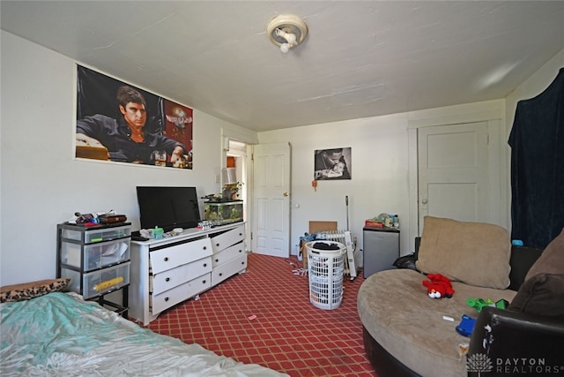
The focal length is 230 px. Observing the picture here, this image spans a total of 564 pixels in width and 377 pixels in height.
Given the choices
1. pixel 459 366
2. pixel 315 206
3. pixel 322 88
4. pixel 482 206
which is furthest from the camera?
pixel 315 206

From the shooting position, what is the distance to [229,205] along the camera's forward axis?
3197 mm

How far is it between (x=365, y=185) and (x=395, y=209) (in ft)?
1.84

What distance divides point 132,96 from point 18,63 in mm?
813

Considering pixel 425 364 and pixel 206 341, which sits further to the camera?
pixel 206 341

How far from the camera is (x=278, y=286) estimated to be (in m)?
2.83

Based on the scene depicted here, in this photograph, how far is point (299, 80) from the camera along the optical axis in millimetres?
2330

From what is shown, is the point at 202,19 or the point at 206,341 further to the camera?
the point at 206,341

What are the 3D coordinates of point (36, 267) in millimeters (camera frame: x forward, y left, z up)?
(1745, 1875, -599)

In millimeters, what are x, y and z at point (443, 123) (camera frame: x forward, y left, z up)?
(3139, -2222, 896)

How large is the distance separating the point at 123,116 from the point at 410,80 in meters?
2.95

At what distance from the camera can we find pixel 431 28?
61.6 inches

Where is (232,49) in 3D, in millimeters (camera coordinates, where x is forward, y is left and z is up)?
(1802, 393, 1091)

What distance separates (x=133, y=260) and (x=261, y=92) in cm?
215

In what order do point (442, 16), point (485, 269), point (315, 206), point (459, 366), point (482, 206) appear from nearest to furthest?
point (459, 366) < point (442, 16) < point (485, 269) < point (482, 206) < point (315, 206)

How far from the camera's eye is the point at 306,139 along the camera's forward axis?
4078mm

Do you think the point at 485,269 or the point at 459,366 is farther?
the point at 485,269

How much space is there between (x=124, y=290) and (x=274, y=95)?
8.21 feet

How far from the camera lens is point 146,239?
209 cm

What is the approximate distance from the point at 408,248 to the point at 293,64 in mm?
2957

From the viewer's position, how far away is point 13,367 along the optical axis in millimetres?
939

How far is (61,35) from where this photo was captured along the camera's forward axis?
64.8 inches

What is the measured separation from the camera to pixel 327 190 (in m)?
3.92
